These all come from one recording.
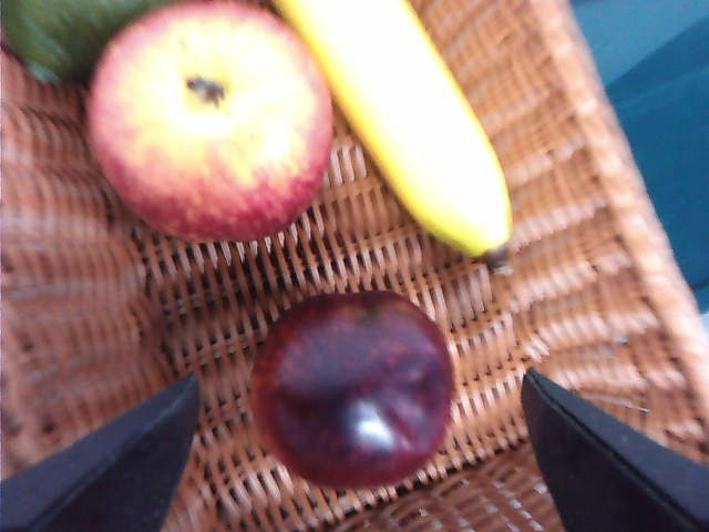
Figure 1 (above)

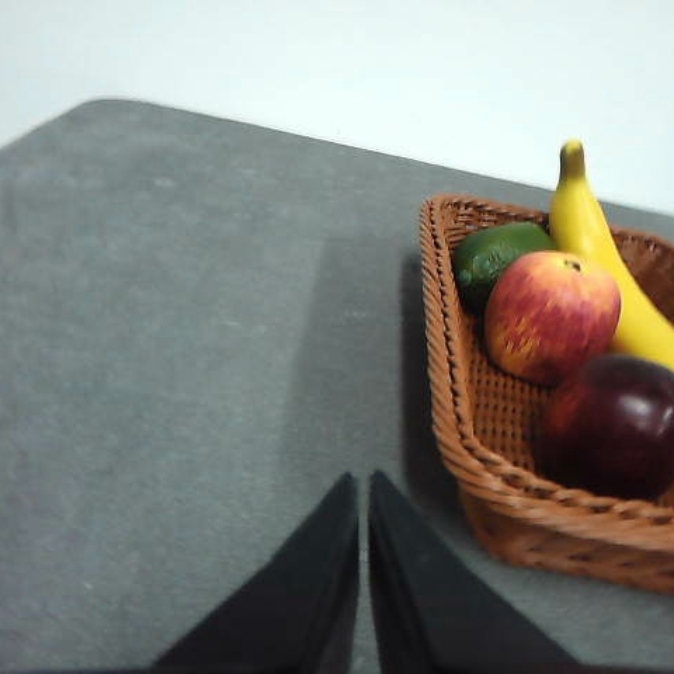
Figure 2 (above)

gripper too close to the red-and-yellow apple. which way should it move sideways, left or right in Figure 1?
right
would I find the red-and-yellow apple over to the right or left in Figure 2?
right
